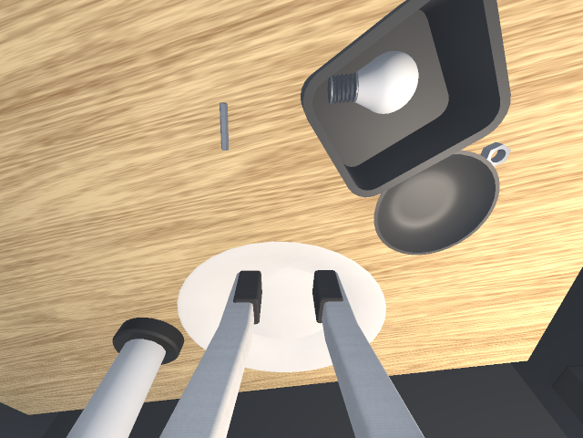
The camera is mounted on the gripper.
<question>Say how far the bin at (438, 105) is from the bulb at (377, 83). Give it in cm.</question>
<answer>6.7 cm</answer>
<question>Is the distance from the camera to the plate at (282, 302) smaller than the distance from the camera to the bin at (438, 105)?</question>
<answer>no</answer>
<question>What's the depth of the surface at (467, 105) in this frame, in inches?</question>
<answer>5.8 in</answer>
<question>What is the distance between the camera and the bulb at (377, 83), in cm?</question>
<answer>13.4 cm</answer>
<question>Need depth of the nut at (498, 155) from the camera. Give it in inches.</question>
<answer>7.4 in</answer>
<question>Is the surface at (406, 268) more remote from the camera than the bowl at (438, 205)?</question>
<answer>yes</answer>
